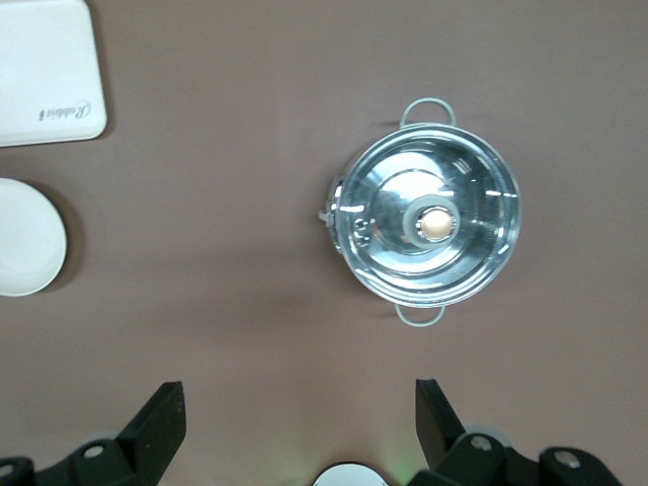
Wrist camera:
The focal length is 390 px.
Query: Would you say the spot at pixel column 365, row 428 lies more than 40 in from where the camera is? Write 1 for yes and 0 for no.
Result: 0
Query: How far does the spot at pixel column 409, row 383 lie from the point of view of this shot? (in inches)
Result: Approximately 27.1 in.
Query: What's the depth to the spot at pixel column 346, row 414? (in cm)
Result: Approximately 70.1 cm.
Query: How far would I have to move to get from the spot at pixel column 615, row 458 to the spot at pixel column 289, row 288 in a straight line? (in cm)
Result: Approximately 65.5 cm.
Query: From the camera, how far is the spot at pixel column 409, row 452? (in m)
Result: Approximately 0.707 m.
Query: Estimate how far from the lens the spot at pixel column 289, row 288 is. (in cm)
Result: Approximately 66.8 cm.
